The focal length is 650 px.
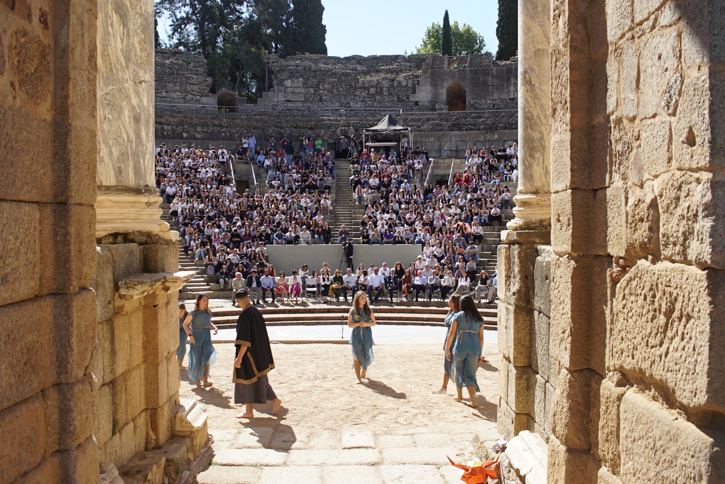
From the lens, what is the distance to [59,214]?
346 centimetres

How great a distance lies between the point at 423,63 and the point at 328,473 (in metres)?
35.1

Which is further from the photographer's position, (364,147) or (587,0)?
(364,147)

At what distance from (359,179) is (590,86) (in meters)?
21.9

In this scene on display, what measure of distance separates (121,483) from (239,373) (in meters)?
3.03

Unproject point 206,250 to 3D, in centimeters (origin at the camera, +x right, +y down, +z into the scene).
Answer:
(-469, 25, 1939)

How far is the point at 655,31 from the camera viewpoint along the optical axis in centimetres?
285

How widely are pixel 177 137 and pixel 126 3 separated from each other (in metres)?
24.9

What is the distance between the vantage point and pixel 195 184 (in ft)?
77.5

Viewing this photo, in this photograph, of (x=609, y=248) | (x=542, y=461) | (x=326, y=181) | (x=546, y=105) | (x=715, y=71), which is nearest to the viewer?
(x=715, y=71)

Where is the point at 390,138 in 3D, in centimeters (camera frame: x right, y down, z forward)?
(130, -479, 3003)

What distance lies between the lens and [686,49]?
254 cm

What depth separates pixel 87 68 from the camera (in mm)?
3760

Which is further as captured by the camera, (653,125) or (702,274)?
(653,125)

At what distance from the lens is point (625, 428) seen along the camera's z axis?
9.93ft

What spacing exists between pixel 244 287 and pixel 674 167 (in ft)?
50.7

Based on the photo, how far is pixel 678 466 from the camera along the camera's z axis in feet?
8.14

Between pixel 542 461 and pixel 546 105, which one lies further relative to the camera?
pixel 546 105

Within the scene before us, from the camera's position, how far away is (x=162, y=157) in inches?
1008

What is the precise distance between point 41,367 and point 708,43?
333 centimetres

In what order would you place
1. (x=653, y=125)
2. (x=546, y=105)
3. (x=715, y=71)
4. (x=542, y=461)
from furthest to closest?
(x=546, y=105) → (x=542, y=461) → (x=653, y=125) → (x=715, y=71)

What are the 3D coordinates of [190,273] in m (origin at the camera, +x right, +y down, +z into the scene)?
(-1.63, 0.29, 6.12)

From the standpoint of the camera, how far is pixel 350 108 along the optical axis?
36.1m
